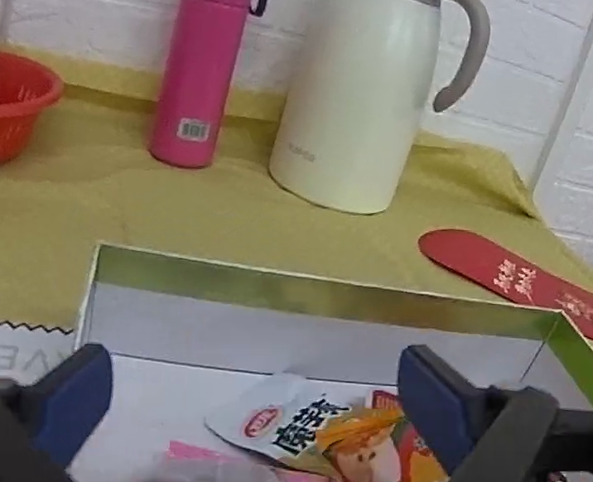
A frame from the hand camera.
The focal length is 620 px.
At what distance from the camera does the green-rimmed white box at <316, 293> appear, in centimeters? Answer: 31.9
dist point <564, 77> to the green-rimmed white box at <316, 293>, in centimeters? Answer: 57.9
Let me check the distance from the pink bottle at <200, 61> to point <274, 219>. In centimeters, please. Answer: 15.7
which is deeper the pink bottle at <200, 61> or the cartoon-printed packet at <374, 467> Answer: pink bottle
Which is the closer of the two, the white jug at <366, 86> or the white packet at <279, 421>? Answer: white packet
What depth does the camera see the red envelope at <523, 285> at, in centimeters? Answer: 54.9
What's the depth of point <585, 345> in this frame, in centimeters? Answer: 33.8
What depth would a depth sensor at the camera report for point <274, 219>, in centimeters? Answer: 53.6
